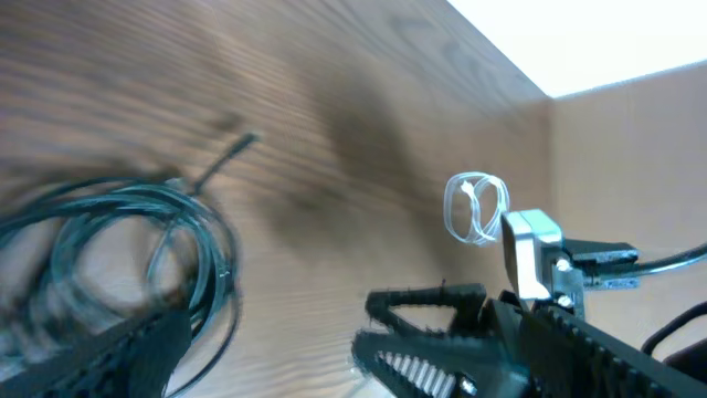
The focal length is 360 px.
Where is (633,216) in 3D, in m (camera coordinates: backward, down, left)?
(-0.828, 0.038, -0.647)

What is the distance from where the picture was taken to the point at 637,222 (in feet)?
2.694

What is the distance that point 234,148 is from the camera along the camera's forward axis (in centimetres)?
29.3

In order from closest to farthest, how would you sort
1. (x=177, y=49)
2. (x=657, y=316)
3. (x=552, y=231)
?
1. (x=552, y=231)
2. (x=177, y=49)
3. (x=657, y=316)

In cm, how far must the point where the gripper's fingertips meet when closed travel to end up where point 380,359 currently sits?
11.4

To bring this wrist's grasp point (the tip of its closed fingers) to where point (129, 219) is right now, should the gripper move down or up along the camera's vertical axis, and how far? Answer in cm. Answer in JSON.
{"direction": "up", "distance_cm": 2.1}

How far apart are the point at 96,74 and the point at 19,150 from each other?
0.064m

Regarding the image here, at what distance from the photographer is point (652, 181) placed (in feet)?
2.658

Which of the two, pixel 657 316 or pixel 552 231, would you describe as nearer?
pixel 552 231

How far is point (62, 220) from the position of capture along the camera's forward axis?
0.687 feet

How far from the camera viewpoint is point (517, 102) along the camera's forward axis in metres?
0.782

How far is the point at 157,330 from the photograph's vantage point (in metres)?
0.078

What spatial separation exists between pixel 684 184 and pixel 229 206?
950mm

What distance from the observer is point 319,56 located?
14.42 inches

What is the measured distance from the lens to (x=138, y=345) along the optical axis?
0.072 m

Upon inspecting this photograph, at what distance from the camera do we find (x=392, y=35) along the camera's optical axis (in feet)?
1.510

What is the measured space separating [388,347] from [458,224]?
15.67 inches

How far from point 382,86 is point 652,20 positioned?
1.963 ft

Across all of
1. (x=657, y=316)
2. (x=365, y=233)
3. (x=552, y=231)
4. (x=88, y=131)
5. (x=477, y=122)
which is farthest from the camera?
(x=657, y=316)

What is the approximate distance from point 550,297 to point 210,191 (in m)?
0.238

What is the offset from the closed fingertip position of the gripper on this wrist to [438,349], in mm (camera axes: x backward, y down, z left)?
(-85, 42, -42)

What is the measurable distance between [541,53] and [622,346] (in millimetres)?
851

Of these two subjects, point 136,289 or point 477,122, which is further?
point 477,122

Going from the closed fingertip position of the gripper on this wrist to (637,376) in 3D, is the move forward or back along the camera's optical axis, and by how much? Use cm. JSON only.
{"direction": "back", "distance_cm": 3.6}

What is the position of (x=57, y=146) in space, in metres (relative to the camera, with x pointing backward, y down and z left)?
(-0.210, -0.031, 0.176)

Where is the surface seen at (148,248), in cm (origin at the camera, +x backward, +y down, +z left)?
(-24.3, 3.3, 14.1)

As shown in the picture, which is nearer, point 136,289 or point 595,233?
point 136,289
